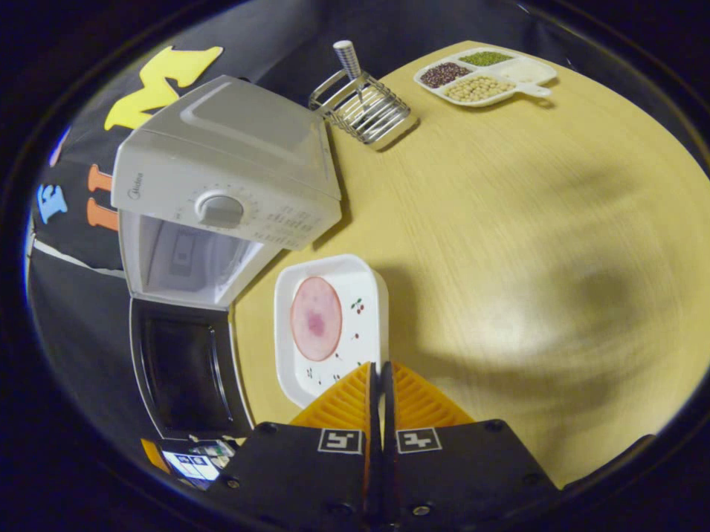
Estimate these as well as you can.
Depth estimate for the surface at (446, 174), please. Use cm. Depth: 19.6 centimetres.
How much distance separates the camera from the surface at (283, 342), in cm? Looks like 24.3 centimetres.
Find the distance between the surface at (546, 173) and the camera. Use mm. It's 130 millimetres away.
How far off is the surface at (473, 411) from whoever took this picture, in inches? The depth is 5.2 inches.
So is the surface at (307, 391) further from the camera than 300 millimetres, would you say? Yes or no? no
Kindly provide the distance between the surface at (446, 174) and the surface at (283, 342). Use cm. That's roughly 25.9 centimetres.
